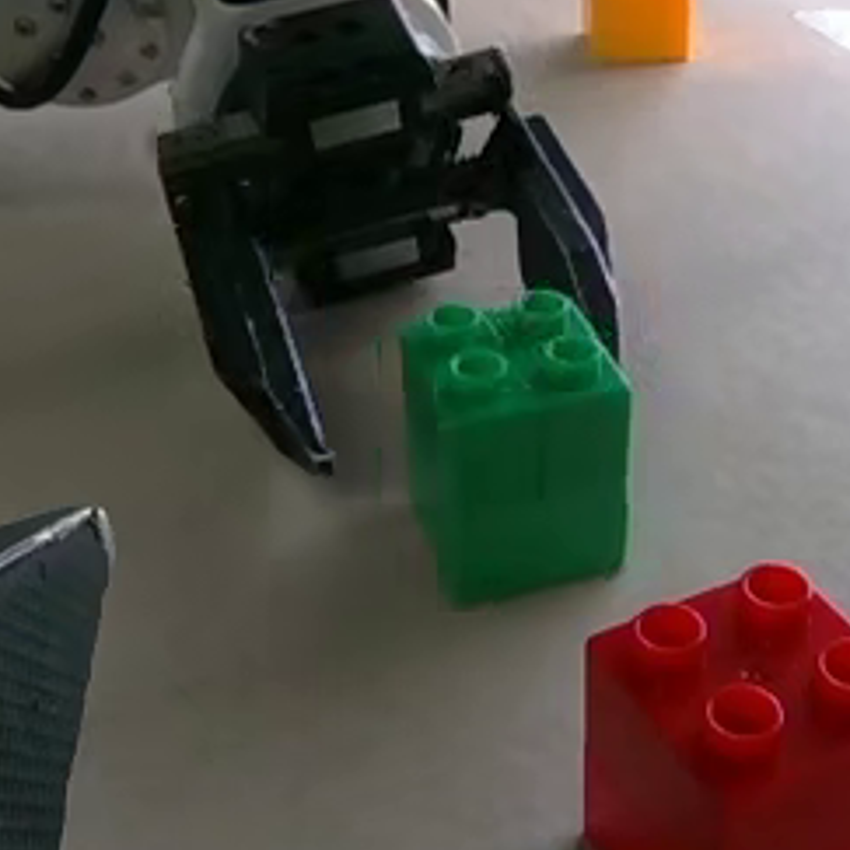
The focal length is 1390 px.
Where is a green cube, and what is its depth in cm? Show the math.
Pixel: (519, 400)
Edge pixels: (500, 311), (542, 584)
Apparent size = √((542 − 500)² + (584 − 311)²) = 276 px
True size ≈ 4.6 cm
Depth = focal length × true size ÷ apparent size = 1390 × 4.6 ÷ 276 = 23.2 cm
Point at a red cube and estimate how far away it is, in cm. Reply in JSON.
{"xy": [760, 739], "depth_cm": 15.1}
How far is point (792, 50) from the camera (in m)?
0.433
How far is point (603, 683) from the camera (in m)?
0.171
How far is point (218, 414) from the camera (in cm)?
27.9
